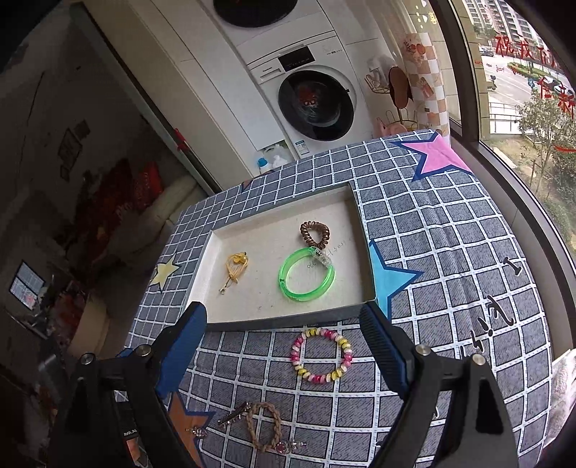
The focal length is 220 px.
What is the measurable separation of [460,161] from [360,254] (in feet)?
0.928

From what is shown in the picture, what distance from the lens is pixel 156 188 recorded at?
1.551 metres

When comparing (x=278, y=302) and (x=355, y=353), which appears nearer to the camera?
(x=355, y=353)

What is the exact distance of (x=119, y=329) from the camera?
145.8 centimetres

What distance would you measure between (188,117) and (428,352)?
1385 millimetres

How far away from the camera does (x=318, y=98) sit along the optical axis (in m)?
1.068

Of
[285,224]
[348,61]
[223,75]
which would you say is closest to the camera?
[285,224]

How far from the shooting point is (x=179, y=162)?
1.429 metres

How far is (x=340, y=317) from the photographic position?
0.232 m

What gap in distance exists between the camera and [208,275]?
40.1 centimetres

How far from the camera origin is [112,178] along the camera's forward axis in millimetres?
1825

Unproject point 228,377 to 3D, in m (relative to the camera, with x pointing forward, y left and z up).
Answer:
(0.253, 0.071, -0.176)

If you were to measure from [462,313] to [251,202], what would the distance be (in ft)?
1.536

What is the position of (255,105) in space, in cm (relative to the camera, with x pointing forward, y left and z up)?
(126.1, 18.0, 93.7)

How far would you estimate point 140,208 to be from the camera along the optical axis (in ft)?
5.374

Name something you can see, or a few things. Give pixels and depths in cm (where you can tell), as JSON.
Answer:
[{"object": "shallow tray", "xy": [288, 320], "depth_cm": 24.6}, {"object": "brown coil hair tie", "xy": [315, 233]}, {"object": "clip", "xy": [234, 268], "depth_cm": 37.9}, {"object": "green bangle", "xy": [306, 275]}, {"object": "window", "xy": [522, 90]}, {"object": "braided tan band", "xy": [265, 425]}]

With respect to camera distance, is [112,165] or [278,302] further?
[112,165]

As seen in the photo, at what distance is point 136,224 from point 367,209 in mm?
1496
